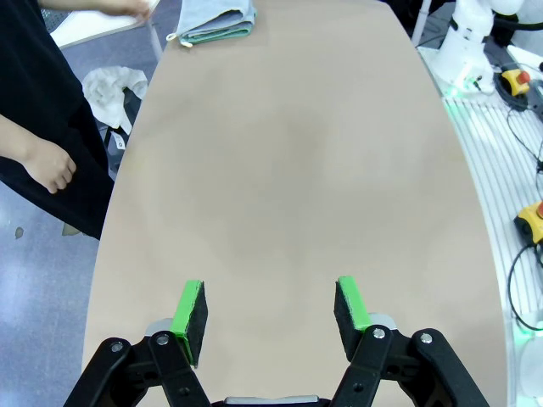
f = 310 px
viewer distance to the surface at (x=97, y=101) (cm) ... 119.4
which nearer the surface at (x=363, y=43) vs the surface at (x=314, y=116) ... surface at (x=314, y=116)
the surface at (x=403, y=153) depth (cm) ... 46.8
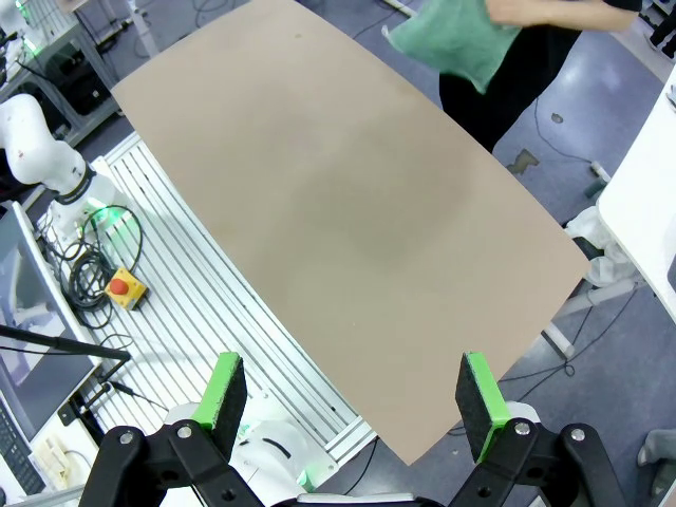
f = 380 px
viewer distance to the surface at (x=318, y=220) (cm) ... 76.8
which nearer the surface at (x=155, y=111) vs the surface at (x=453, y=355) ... surface at (x=453, y=355)
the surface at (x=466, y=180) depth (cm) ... 80.2
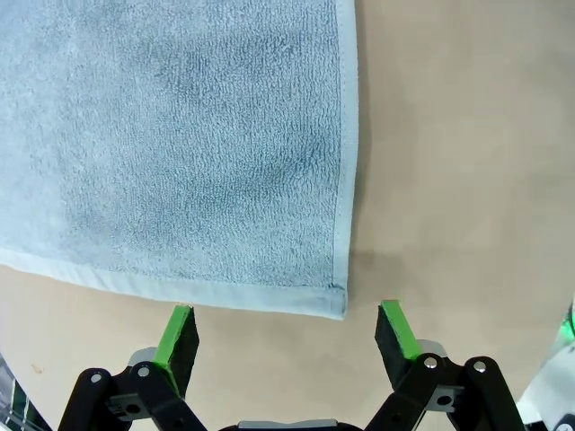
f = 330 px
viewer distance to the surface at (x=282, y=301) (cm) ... 17.8
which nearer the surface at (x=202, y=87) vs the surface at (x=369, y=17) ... surface at (x=369, y=17)
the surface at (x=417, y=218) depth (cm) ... 14.9
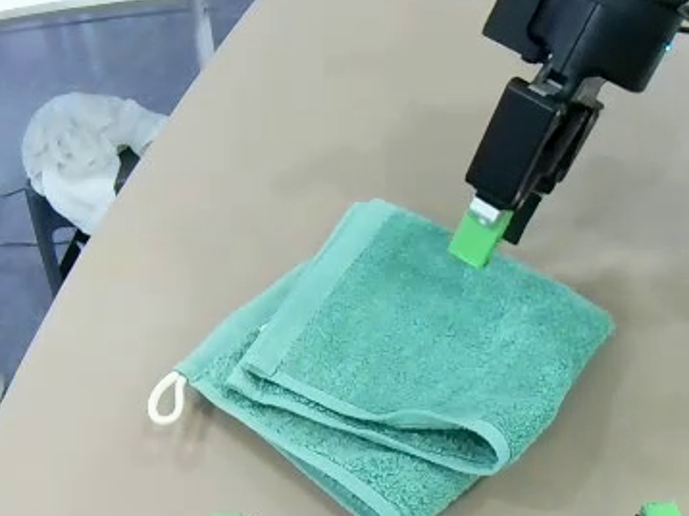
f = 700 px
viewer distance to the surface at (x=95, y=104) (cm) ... 142.6
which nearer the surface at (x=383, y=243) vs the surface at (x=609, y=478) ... surface at (x=609, y=478)
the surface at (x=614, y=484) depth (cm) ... 32.7
